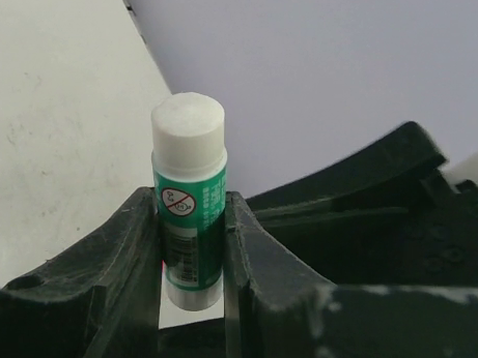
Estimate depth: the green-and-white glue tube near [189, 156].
Around 11 centimeters.
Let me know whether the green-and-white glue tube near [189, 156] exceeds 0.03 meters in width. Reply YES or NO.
NO.
